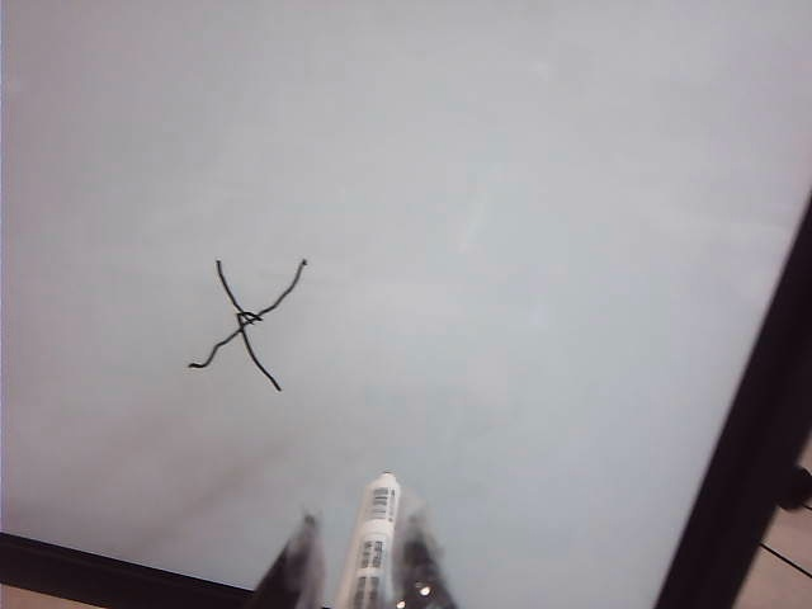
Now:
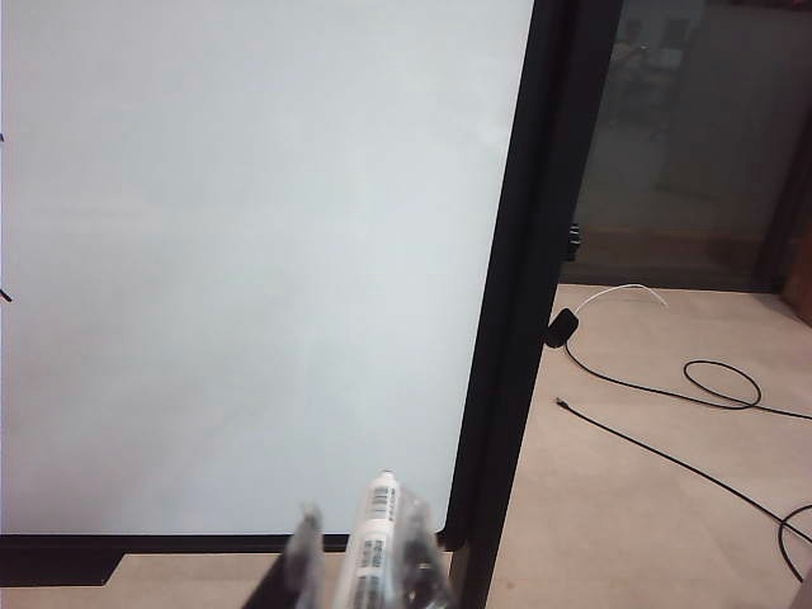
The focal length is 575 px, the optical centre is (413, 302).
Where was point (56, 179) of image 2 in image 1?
[340, 300]
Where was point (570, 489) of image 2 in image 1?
out of view
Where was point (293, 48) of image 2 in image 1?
[563, 208]
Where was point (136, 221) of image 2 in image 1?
[397, 340]
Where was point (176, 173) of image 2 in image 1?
[439, 303]
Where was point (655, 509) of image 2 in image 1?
out of view
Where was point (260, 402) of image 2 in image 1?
[473, 513]
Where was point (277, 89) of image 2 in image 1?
[541, 241]
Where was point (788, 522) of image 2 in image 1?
out of view
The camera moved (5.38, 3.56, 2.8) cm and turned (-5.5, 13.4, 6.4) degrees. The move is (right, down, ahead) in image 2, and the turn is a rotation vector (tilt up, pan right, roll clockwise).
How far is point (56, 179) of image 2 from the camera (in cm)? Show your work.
Match in image 1: (340, 300)
Lens distortion: small
With the camera's turn undone = (340, 300) rotated by (5.5, -13.4, -6.4) degrees = (193, 259)
Parallax in x = 193 − 56 = 137 px
Pixels from centre = 193 − 413 = -220 px
Depth = (focal length × move right − pixels from centre × move ahead) ÷ parallax = (575 × 5.38 − (-220) × 2.8) ÷ 137 = (3093.5 − (-616)) ÷ 137 = 3709.5 ÷ 137 = 27.1 cm
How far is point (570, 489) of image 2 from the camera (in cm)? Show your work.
Match in image 1: out of view, so can't triangulate
Estimated depth ≈ 137.6 cm
